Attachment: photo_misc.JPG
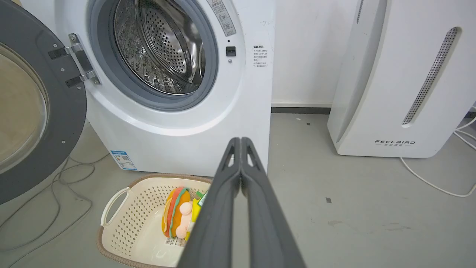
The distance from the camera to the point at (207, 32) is 40.8 centimetres.
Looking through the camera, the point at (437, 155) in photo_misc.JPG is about 72.5 centimetres away.
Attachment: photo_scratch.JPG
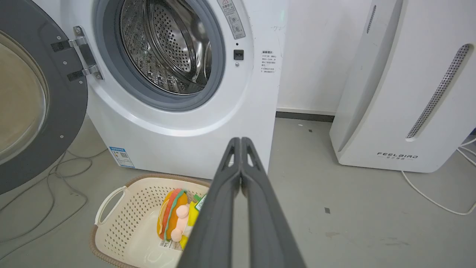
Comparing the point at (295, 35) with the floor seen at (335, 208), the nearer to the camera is the floor seen at (335, 208).
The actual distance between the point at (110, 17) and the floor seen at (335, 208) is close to 87.5 centimetres.
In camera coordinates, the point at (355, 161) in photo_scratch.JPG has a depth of 73.5 centimetres.
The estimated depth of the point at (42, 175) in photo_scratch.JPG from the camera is 78.1 centimetres.
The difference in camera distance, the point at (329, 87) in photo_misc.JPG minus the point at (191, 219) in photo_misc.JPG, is 42.3 centimetres.
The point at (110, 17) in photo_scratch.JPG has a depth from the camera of 44.3 centimetres.
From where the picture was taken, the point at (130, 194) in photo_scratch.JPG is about 54.0 centimetres away.
